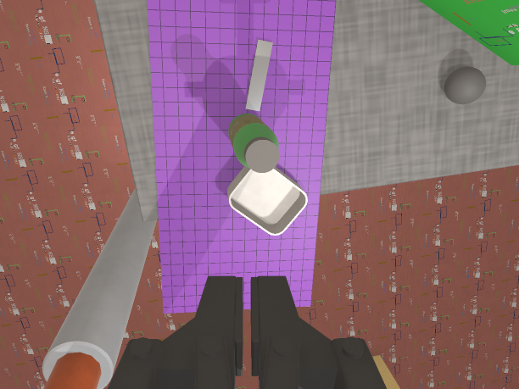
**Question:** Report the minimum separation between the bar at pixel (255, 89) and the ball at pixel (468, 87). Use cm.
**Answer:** 20.8

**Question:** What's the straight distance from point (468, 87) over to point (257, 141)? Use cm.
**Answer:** 26.7

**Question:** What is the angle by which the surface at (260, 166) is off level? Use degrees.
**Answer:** 0

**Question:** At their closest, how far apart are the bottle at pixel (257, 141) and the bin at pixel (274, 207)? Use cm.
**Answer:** 1.0

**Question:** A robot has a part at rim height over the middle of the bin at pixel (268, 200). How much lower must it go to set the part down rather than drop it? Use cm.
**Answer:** 2.9

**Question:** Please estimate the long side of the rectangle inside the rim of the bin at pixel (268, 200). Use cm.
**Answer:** 7.8

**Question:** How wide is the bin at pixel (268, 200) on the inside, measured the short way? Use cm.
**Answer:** 6.2

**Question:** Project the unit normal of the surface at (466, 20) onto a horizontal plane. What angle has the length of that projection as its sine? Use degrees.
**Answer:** 90

